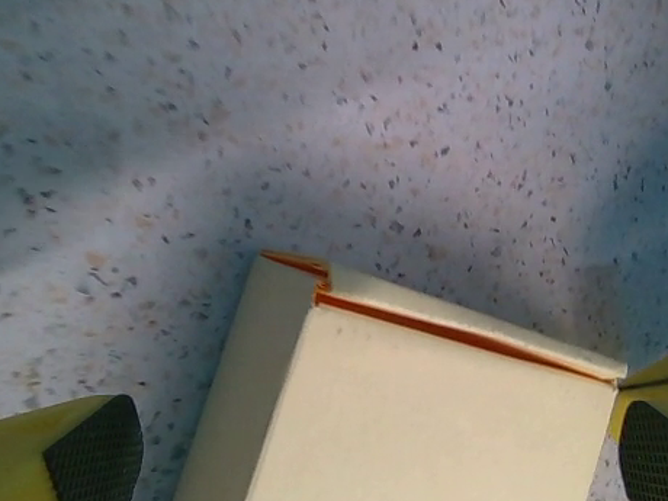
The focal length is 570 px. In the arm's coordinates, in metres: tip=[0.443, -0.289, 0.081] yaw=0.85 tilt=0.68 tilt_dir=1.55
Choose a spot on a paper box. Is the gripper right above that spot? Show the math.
Paper box: at (414, 439)
Going straight down, the gripper lands at: (317, 384)
Gap right in the image ≈ 0.024 m
Gap up in the image ≈ -0.016 m
Image right, in the arm's axes = (cos(yaw), sin(yaw)) = (cos(0.85), sin(0.85)) = (0.660, 0.751)
Image up, in the arm's axes = (-sin(yaw), cos(yaw)) = (-0.751, 0.660)
Move = gap right × image right + gap up × image up = 0.024 × (0.660, 0.751) + (-0.016) × (-0.751, 0.660) = (0.028, 0.007) m
Goal = tip + move = (0.443, -0.289) + (0.028, 0.007) = (0.471, -0.282) m
Length of the move = √(0.028² + 0.007²) = 0.029 m
Lined up (within 0.02 m)? 0.029 ≥ 0.02, so no
